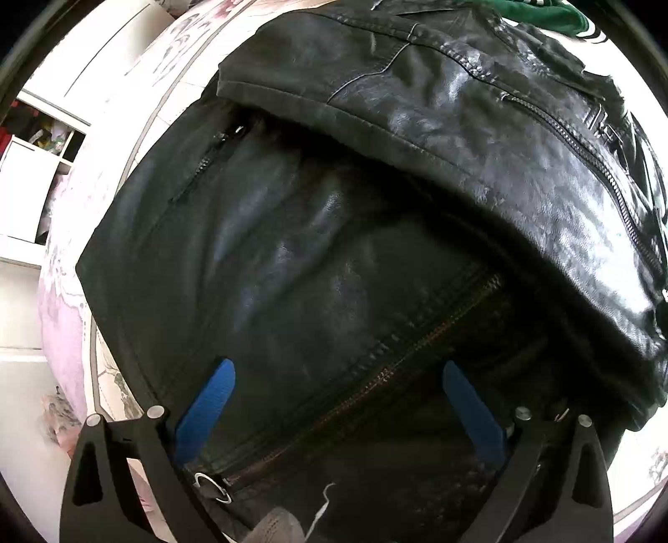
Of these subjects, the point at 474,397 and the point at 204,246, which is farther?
the point at 204,246

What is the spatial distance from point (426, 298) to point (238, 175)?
15.1cm

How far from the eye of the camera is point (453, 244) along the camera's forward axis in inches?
4.88

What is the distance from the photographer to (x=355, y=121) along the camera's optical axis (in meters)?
0.13

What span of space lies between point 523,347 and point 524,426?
2.82 inches

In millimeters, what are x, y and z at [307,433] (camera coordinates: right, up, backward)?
(-17, -86, -123)

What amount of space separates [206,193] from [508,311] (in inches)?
8.69

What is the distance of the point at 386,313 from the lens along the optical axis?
0.13 metres

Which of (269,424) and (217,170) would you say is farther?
(217,170)

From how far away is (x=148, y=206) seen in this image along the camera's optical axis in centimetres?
19.4

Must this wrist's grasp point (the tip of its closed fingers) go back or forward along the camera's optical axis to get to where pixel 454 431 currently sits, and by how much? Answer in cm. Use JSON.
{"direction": "back", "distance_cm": 2.4}

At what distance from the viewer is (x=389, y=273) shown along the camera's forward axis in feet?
0.43

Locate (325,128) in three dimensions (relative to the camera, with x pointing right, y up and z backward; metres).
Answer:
(-0.008, 0.099, -0.145)

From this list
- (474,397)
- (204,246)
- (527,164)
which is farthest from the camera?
(204,246)

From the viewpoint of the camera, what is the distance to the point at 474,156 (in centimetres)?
11.3

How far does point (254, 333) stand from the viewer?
141 millimetres

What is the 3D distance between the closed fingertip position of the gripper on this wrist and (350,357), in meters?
0.009

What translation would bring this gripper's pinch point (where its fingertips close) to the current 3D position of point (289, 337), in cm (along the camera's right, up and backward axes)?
(-2.6, 0.4, -0.5)

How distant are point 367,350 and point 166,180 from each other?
23.3cm

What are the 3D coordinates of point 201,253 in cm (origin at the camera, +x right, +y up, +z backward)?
(-9.8, 2.0, -16.3)

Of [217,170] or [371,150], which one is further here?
[217,170]

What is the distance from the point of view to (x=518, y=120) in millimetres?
111

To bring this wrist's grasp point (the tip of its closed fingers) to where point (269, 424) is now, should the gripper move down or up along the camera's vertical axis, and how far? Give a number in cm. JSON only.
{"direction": "down", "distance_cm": 5.0}

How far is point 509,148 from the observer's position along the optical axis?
0.11 m

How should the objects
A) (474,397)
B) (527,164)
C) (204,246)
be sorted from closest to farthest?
(474,397) → (527,164) → (204,246)

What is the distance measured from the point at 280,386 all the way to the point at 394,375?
2.47 inches

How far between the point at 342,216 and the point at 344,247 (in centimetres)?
1.8
